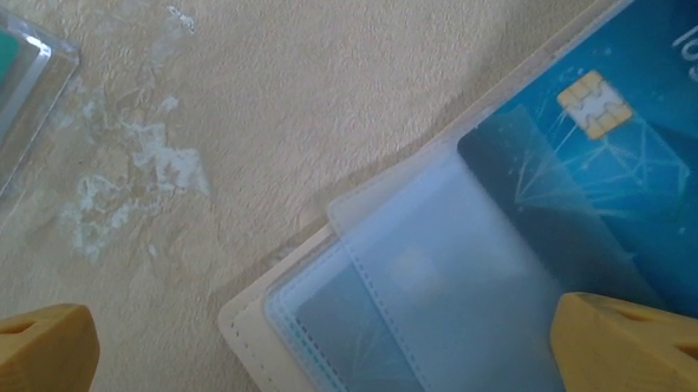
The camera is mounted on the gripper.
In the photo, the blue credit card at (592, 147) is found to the right of the gripper.
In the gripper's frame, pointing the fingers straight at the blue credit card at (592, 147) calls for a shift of 5.4 cm right and 3.3 cm up.
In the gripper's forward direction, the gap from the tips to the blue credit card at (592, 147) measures 1.3 cm.
